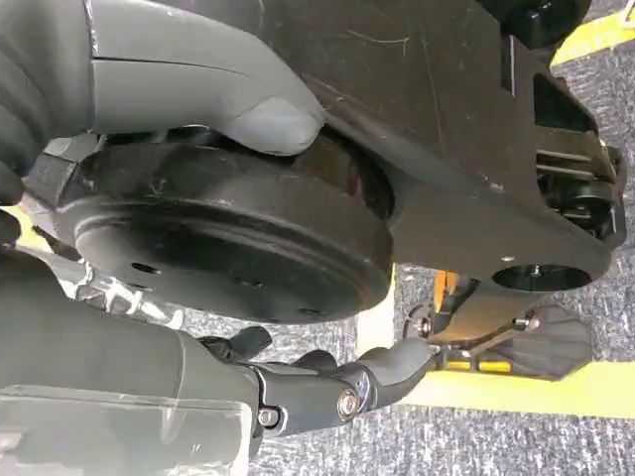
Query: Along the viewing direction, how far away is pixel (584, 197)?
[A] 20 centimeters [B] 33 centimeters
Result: [A] 20 centimeters
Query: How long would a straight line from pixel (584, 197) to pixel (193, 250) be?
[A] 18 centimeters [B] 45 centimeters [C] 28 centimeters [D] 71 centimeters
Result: [A] 18 centimeters
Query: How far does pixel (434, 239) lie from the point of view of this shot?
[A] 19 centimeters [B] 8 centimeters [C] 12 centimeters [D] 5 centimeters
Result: [A] 19 centimeters
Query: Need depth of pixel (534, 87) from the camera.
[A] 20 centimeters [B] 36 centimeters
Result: [A] 20 centimeters
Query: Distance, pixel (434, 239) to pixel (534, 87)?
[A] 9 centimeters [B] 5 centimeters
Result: [A] 9 centimeters
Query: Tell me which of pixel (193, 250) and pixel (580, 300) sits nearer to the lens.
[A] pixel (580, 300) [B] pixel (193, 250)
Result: [B] pixel (193, 250)
